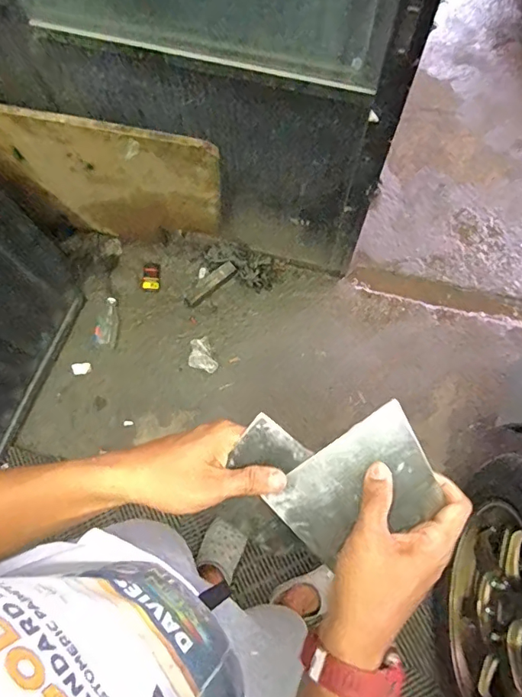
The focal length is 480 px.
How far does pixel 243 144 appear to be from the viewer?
1.20 meters

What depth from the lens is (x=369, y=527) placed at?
1.243 feet

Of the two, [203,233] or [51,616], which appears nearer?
[51,616]

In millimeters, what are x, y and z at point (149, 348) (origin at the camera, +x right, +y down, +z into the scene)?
(-373, 1, 1619)

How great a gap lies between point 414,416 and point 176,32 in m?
1.22

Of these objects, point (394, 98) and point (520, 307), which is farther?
point (520, 307)

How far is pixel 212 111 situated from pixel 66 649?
43.48 inches

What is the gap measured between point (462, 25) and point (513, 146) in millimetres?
617

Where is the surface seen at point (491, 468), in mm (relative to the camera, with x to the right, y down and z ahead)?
(589, 305, 1231)

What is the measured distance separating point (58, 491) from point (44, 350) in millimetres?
1310

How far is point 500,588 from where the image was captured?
42.61 inches

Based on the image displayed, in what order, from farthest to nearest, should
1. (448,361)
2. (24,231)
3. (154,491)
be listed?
(448,361), (24,231), (154,491)

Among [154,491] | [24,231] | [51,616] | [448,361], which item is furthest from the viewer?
[448,361]

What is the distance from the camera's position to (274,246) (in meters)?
1.62

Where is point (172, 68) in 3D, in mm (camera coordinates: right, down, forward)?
(-188, -593, 1022)

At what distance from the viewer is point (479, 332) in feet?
5.26

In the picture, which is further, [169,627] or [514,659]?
[514,659]

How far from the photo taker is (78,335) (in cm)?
160.6

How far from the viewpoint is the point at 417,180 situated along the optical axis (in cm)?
176.8

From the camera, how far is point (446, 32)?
1940 millimetres

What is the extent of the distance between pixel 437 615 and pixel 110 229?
1576mm

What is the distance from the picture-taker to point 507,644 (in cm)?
98.6

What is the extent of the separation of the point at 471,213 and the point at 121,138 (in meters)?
1.25
